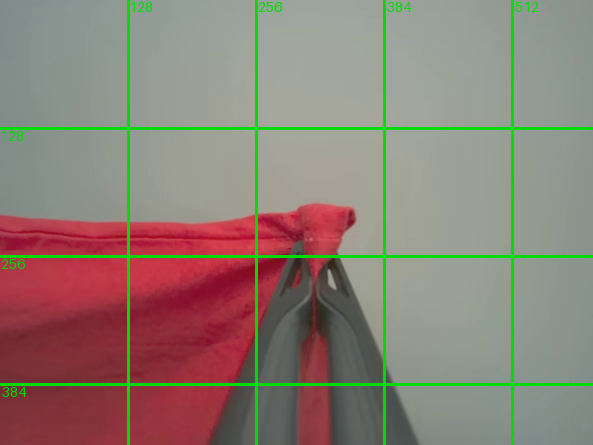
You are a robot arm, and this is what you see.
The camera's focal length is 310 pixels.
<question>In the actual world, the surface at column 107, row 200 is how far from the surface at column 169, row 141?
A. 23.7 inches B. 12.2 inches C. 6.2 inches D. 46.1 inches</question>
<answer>C</answer>
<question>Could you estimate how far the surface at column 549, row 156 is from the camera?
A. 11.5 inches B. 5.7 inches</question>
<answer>A</answer>
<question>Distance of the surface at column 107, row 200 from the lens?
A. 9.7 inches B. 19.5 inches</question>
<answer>B</answer>
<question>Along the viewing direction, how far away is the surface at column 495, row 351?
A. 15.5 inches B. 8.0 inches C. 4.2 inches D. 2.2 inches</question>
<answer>A</answer>
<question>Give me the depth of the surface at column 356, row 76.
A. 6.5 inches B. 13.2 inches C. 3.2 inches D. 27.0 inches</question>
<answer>B</answer>
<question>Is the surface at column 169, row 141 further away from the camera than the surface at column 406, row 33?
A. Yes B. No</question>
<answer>A</answer>
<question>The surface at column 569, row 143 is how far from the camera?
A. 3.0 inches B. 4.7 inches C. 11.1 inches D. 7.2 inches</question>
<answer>C</answer>
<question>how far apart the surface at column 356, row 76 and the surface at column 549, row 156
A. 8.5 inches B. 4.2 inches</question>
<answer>A</answer>
